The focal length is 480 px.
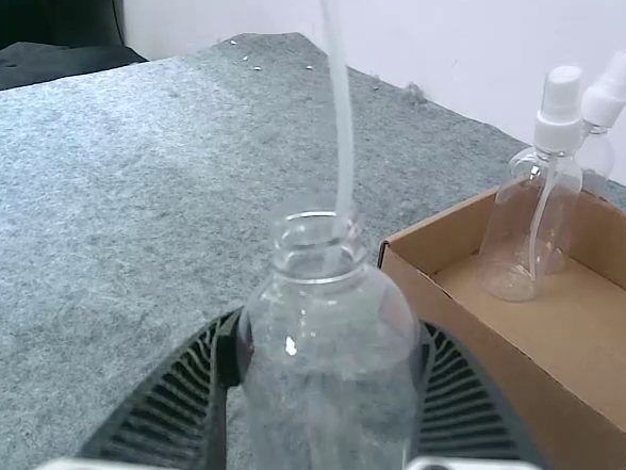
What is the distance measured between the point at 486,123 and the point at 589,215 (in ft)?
0.85

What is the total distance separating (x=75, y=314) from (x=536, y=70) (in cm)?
48.7

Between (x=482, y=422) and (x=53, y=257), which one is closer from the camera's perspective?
(x=482, y=422)

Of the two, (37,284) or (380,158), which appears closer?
(37,284)

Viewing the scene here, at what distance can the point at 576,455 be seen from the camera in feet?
0.73

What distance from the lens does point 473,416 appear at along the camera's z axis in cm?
8.8

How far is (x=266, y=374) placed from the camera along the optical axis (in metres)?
0.11

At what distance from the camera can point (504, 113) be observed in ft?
1.81

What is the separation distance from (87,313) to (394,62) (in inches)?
19.28

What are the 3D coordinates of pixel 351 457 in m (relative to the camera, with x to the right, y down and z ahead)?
(0.009, 0.052, 0.114)

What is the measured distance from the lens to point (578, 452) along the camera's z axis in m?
0.22

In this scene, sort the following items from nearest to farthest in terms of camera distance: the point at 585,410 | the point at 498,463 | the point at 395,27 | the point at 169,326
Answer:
the point at 498,463 < the point at 585,410 < the point at 169,326 < the point at 395,27

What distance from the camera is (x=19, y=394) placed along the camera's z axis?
0.841ft

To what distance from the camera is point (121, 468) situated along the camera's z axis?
76mm

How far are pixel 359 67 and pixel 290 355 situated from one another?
24.71 inches

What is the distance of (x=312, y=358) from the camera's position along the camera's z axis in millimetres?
106

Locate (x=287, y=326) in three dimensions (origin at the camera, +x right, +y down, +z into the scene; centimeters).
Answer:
(-0.6, 2.1, 10.8)

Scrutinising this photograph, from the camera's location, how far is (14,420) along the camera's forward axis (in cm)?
24.5

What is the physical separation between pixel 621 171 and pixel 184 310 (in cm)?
43.7

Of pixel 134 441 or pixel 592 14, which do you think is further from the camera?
pixel 592 14

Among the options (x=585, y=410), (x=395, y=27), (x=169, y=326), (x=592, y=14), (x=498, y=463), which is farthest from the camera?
(x=395, y=27)

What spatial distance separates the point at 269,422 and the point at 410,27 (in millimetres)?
578

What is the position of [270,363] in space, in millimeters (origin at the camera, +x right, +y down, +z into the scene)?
(-9, 29, 109)
